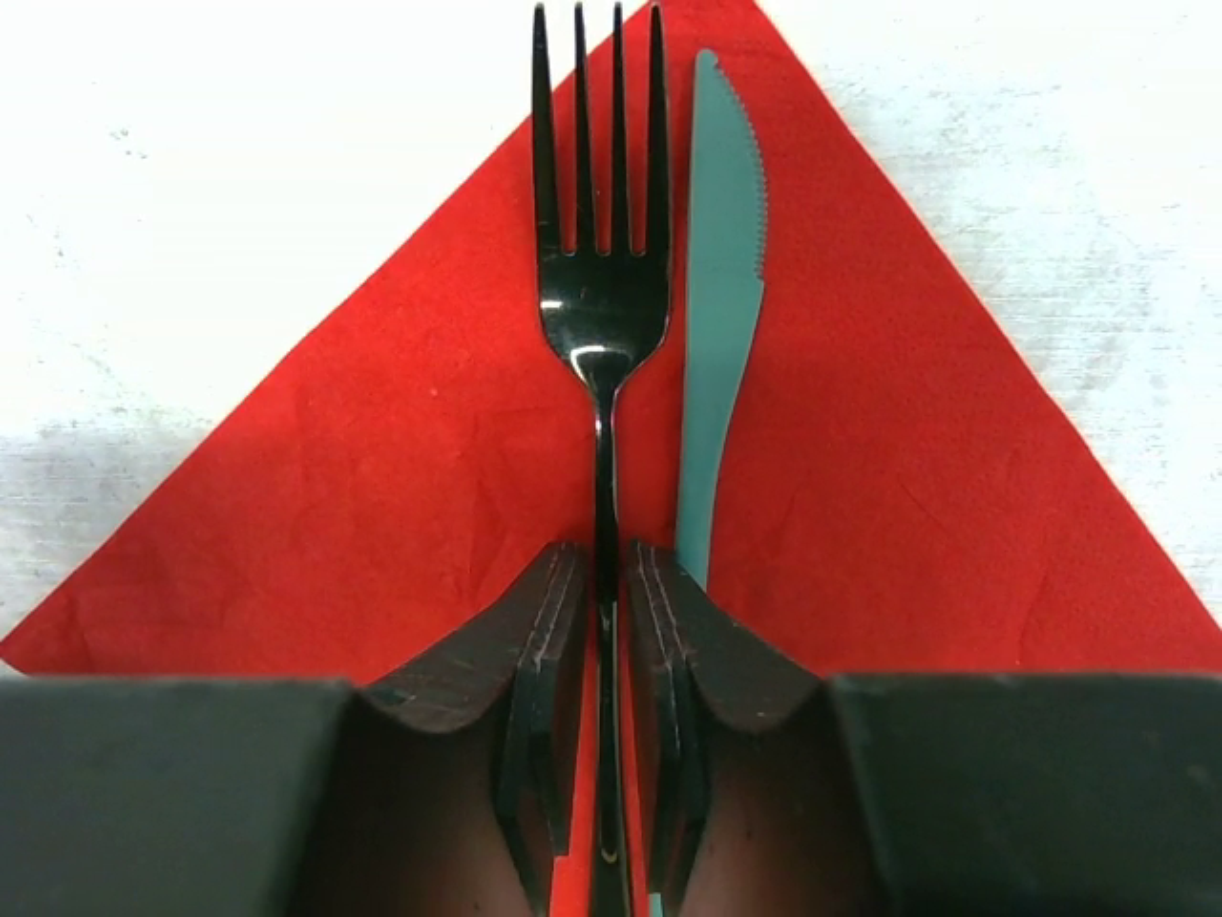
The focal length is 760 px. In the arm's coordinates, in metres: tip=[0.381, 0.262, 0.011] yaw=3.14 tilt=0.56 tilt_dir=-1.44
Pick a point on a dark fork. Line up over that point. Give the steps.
Dark fork: at (604, 300)
Where the gripper would land: (592, 550)
Gap right in the picture ≈ 0.003 m
Gap up in the picture ≈ 0.049 m
Picture right, in the arm's axes = (cos(yaw), sin(yaw)) = (cos(3.14), sin(3.14)) = (-1.000, 0.002)
Picture up, in the arm's axes = (-sin(yaw), cos(yaw)) = (-0.002, -1.000)
Move = gap right * picture right + gap up * picture up = 0.003 * (-1.000, 0.002) + 0.049 * (-0.002, -1.000) = (-0.003, -0.049) m
Goal = tip + move = (0.381, 0.262) + (-0.003, -0.049) = (0.378, 0.213) m
Distance to move = sqrt((-0.003)^2 + (-0.049)^2) = 0.049 m
Lined up before moving (within 0.02 m)? 0.049 >= 0.02, so no
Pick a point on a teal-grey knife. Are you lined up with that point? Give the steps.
Teal-grey knife: at (728, 205)
Where the gripper would land: (592, 550)
Gap right in the picture ≈ 0.024 m
Gap up in the picture ≈ 0.065 m
Picture right, in the arm's axes = (cos(yaw), sin(yaw)) = (cos(3.14), sin(3.14)) = (-1.000, 0.002)
Picture up, in the arm's axes = (-sin(yaw), cos(yaw)) = (-0.002, -1.000)
Move = gap right * picture right + gap up * picture up = 0.024 * (-1.000, 0.002) + 0.065 * (-0.002, -1.000) = (-0.024, -0.065) m
Goal = tip + move = (0.381, 0.262) + (-0.024, -0.065) = (0.357, 0.197) m
Distance to move = sqrt((-0.024)^2 + (-0.065)^2) = 0.069 m
Lined up (within 0.02 m)? 0.069 >= 0.02, so no
